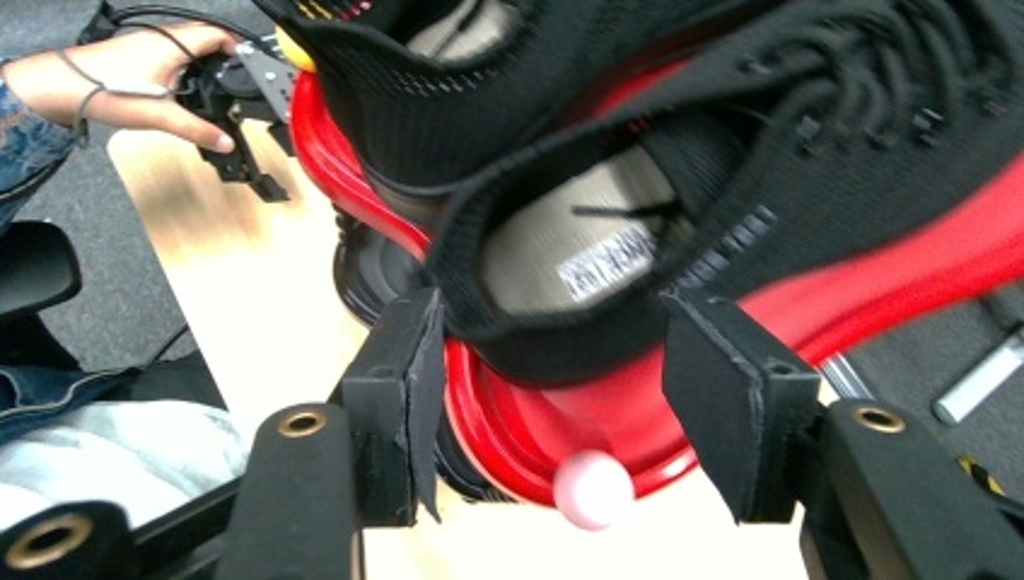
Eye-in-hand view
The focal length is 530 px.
**Grasp planning: width of the pink ball near (595, 494) in mm?**
My estimate is 30 mm.

**Can you tell how far the pink ball near (595, 494) is from the camera in mm?**
Depth: 209 mm.

**How far back from the lens is the black shoe near (880, 129) in mm?**
176 mm or so.

